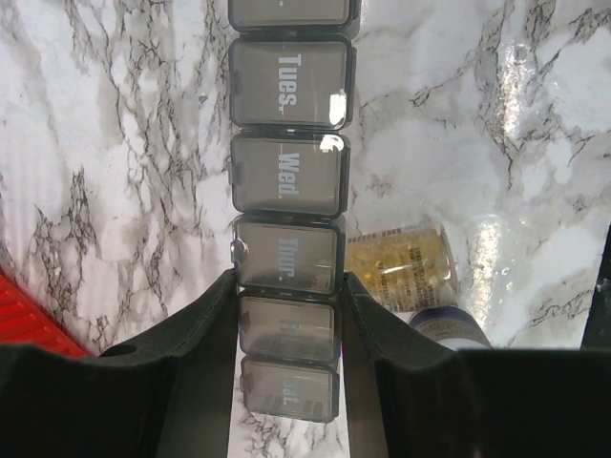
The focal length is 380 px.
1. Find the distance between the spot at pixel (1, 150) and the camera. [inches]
12.3 in
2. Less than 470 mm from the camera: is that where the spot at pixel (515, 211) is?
yep
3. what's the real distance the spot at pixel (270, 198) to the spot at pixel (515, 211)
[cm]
18.2 cm
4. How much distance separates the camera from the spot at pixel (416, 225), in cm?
25.0 cm
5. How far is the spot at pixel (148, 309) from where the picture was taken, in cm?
30.1 cm
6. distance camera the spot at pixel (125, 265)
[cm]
30.1 cm
